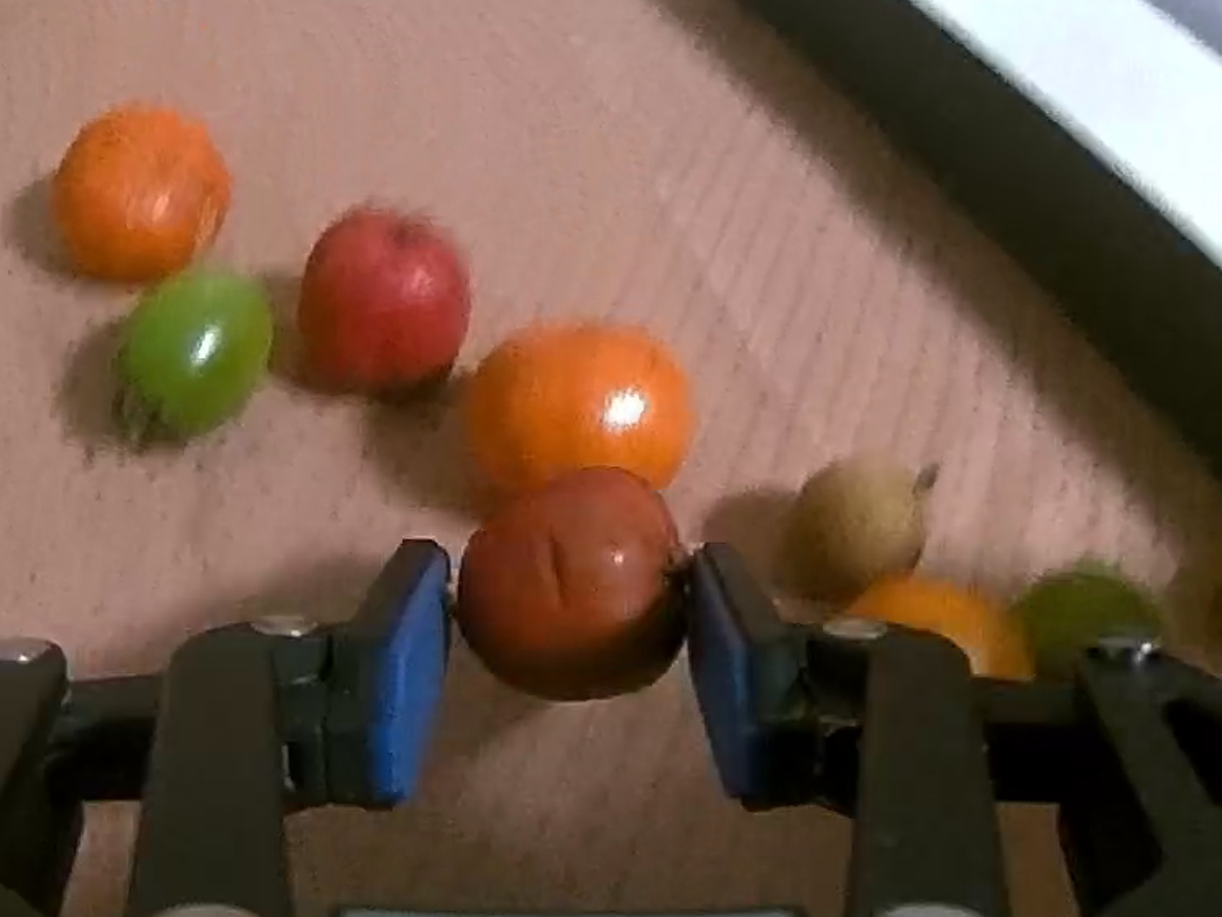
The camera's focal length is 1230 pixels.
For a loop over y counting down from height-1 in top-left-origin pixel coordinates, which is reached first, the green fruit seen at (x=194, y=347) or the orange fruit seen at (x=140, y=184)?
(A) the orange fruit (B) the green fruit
B
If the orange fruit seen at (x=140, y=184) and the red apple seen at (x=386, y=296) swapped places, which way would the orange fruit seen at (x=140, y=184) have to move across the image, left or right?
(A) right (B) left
A
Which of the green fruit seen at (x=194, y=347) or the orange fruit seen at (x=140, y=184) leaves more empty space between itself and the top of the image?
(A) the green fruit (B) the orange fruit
A
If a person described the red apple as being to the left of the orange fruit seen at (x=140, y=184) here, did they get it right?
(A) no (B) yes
A
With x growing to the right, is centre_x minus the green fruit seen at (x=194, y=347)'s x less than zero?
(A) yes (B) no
B
